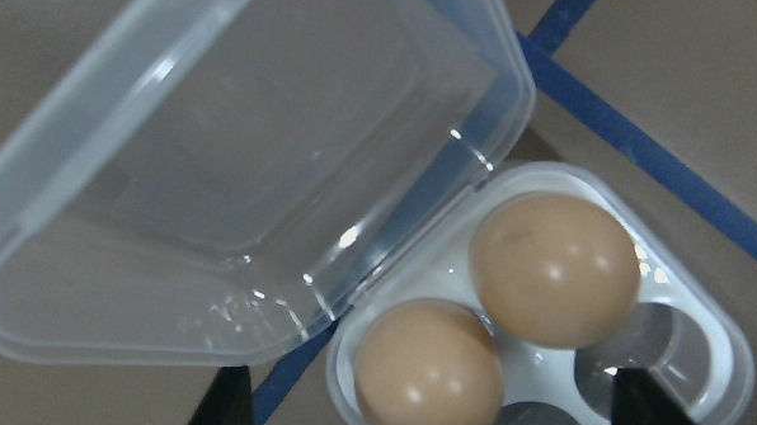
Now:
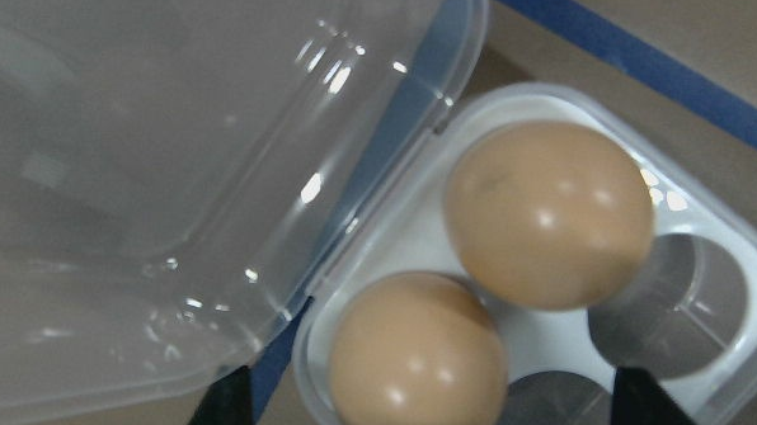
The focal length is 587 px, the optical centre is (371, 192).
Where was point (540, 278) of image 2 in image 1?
[543, 318]
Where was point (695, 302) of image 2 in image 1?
[667, 365]
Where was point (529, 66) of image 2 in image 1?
[558, 147]
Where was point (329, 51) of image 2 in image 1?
[398, 108]
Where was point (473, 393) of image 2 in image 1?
[474, 403]
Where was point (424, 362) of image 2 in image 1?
[439, 371]
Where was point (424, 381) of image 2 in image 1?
[437, 386]
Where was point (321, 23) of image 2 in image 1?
[394, 84]
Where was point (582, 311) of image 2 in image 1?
[571, 354]
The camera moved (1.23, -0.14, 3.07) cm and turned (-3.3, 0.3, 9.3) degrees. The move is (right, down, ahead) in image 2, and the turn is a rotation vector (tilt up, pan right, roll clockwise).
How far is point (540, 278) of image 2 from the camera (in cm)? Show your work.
Match in image 1: (543, 318)
Lens distortion: small
Without the rotation = (543, 318) rotated by (3.3, -0.3, -9.3) degrees = (553, 254)
Shift in y = 254 − 278 = -24 px
Pixels from centre = 254 − 192 = 62 px
Depth = (focal length × move down − pixels from centre × move ahead) ÷ shift = (587 × (-0.14) − 62 × 3.07) ÷ (-24) = (-82.18 − 190.34) ÷ (-24) = -272.52 ÷ (-24) = 11.4 cm
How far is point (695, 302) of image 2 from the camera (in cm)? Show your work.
Match in image 1: (667, 365)
Lens distortion: small
Without the rotation = (667, 365) rotated by (3.3, -0.3, -9.3) degrees = (680, 280)
Shift in y = 280 − 302 = -22 px
Pixels from centre = 280 − 192 = 88 px
Depth = (focal length × move down − pixels from centre × move ahead) ÷ shift = (587 × (-0.14) − 88 × 3.07) ÷ (-22) = (-82.18 − 270.16) ÷ (-22) = -352.34 ÷ (-22) = 16.0 cm
